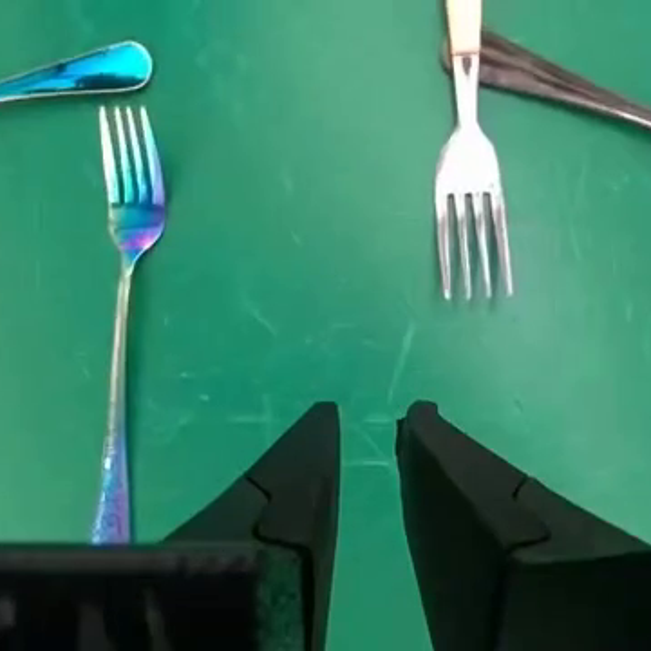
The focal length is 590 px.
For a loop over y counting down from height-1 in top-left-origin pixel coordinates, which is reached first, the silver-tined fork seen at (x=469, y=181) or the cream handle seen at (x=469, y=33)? the silver-tined fork
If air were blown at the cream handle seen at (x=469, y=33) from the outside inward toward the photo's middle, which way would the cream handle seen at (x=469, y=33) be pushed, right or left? left
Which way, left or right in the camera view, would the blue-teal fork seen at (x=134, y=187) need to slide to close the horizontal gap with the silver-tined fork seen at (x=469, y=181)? right
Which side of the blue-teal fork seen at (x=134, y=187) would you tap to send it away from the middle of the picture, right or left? right
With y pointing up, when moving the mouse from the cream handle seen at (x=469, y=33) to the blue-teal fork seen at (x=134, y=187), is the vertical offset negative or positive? negative
